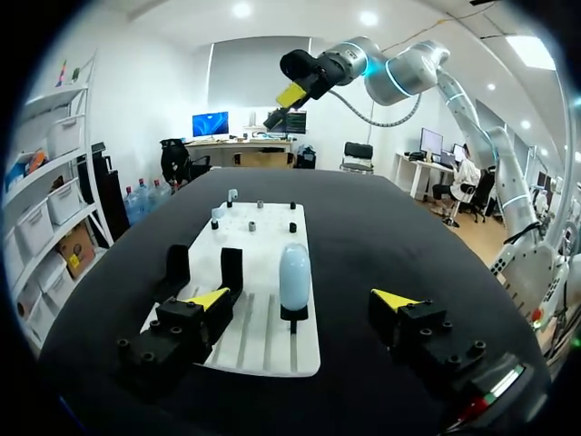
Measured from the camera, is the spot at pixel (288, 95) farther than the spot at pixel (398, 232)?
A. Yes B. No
B
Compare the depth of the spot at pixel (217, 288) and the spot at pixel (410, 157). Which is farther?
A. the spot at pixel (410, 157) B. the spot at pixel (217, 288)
A
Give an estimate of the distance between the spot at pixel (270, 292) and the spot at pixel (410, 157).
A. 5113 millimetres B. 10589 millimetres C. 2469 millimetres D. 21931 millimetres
C
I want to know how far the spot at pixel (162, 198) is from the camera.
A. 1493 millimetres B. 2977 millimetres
A
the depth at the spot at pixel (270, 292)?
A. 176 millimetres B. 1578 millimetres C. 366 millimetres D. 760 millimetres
A
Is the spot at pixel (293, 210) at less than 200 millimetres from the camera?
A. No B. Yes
A
